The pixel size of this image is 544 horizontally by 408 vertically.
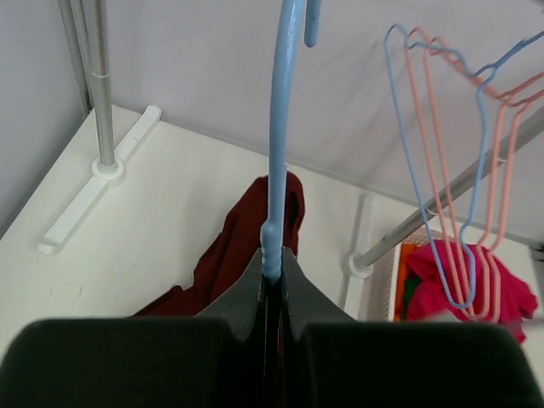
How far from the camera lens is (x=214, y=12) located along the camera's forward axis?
0.578 metres

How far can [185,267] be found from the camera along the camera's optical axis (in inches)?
24.96

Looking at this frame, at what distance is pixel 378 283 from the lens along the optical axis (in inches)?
26.92

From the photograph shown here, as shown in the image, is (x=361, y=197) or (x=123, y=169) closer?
(x=123, y=169)

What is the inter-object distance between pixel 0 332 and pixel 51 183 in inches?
10.28

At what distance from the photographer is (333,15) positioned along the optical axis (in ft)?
1.803

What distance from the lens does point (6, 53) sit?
19.81 inches

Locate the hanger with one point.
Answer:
(280, 164)

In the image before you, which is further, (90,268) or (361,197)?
(361,197)

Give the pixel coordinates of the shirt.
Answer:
(246, 239)

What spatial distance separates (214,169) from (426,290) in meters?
0.473

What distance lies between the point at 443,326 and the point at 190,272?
2.064 ft

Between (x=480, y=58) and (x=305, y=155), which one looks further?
(x=305, y=155)

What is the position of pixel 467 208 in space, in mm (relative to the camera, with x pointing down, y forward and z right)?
(10, 868, 485)

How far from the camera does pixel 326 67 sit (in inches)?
24.59

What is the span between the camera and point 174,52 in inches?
25.77

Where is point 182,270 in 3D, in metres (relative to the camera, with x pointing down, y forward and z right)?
(0.119, 0.629, -0.158)

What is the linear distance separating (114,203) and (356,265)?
1.558ft

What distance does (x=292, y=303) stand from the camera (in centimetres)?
8.7
